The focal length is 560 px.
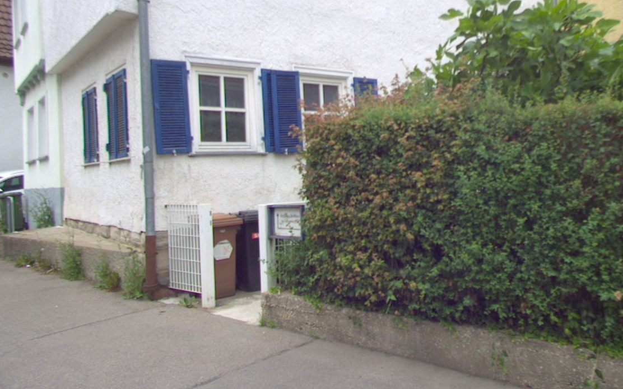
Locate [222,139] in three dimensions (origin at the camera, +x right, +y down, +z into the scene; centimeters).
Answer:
(-109, -67, 704)

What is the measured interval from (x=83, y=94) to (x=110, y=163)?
2007 mm

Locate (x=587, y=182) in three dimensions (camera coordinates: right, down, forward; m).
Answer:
(1.56, -0.07, 3.02)

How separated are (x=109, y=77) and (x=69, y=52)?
165cm

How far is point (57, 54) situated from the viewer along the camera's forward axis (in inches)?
360

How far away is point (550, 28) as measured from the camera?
3838 mm

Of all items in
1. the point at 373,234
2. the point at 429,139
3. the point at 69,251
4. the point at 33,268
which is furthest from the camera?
the point at 33,268

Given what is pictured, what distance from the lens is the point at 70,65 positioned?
949cm

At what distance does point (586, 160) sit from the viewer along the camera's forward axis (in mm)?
3006

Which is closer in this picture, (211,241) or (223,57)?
(211,241)

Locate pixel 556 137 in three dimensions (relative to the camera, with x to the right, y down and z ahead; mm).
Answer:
(1425, -319, 3131)

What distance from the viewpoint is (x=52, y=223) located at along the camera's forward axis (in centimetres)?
1105

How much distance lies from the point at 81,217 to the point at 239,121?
3.61 metres

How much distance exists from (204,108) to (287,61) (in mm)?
1327

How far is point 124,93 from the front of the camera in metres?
7.02

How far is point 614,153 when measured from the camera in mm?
2893

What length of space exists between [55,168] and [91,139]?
8.28 feet

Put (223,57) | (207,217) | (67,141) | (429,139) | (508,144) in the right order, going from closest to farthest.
(508,144)
(429,139)
(207,217)
(223,57)
(67,141)

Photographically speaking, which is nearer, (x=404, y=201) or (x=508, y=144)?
(x=508, y=144)

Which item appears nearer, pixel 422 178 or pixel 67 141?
pixel 422 178

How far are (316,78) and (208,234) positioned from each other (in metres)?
2.92

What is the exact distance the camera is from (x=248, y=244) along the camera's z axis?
651 centimetres

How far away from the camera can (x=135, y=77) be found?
6554mm
